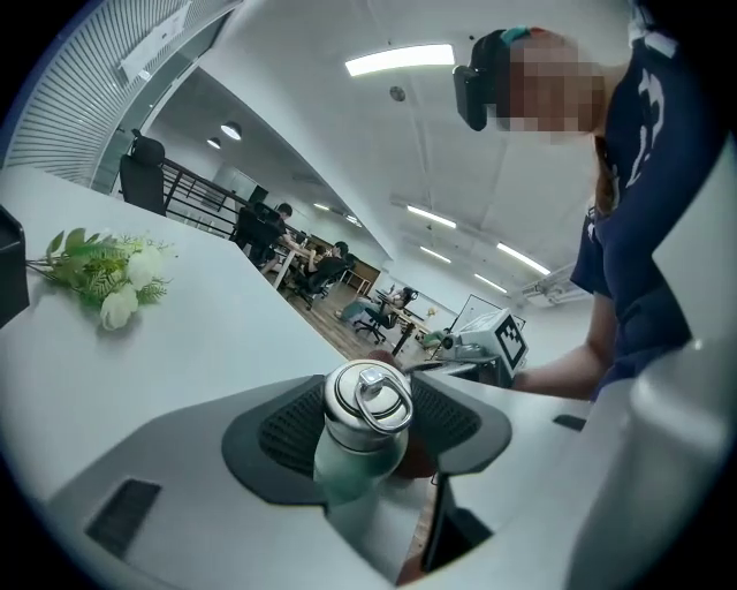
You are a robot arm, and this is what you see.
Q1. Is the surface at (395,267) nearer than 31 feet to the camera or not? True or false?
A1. true

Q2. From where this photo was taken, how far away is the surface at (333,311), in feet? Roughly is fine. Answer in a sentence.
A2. The depth is 10 feet.

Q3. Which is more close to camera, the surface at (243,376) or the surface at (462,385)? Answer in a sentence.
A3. The surface at (462,385) sits closer.

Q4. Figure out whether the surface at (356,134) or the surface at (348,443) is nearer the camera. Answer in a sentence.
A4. The nearer one is the surface at (348,443).

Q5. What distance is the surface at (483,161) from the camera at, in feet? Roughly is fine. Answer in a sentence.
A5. The camera is 8 feet from the surface at (483,161).

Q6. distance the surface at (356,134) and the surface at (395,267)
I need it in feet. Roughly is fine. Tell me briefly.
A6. Roughly 13 feet in a straight line.

